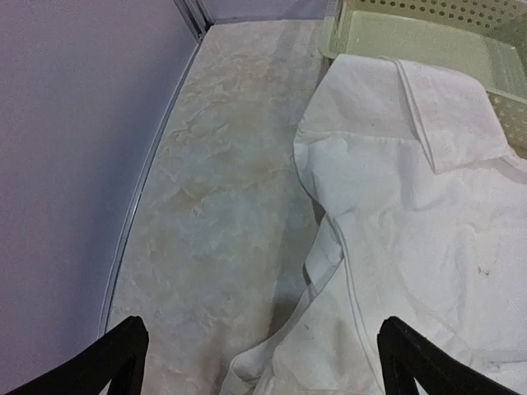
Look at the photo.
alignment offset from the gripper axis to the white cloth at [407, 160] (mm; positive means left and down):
-139, -13
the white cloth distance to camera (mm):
244
